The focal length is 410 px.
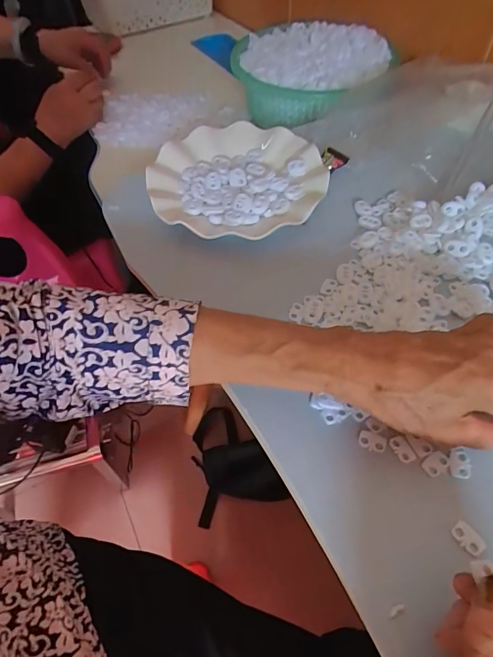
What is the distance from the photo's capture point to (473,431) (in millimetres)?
244

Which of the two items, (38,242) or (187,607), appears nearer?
(187,607)

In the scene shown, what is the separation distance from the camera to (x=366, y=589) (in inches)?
9.27

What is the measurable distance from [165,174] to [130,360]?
25.7cm

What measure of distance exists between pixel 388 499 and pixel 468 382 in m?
0.093

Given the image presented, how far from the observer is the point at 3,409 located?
276 millimetres

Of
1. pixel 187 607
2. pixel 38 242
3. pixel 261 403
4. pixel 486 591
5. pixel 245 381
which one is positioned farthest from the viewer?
pixel 38 242

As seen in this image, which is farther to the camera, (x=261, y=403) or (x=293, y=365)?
(x=261, y=403)

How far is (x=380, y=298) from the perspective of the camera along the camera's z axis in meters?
0.345

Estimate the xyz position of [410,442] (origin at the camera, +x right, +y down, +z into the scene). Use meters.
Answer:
(0.111, 0.078, 0.281)

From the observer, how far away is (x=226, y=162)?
0.456m

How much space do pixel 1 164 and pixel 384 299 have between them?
0.684m

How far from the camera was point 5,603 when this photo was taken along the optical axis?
249mm

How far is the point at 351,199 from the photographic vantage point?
42.6cm

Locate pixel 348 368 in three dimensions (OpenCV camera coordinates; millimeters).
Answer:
(60, 23, 241)

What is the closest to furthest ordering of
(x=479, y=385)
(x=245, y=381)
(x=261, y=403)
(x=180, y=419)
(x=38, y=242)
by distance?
(x=479, y=385), (x=245, y=381), (x=261, y=403), (x=38, y=242), (x=180, y=419)

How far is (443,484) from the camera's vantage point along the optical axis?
0.868ft

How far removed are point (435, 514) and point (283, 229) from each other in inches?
10.09

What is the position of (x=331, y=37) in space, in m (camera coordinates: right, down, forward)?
(0.123, -0.419, 0.593)

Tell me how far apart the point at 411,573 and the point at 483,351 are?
0.135 m

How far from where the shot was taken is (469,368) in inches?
9.08

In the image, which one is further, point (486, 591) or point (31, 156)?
point (31, 156)

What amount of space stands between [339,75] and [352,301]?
396 millimetres
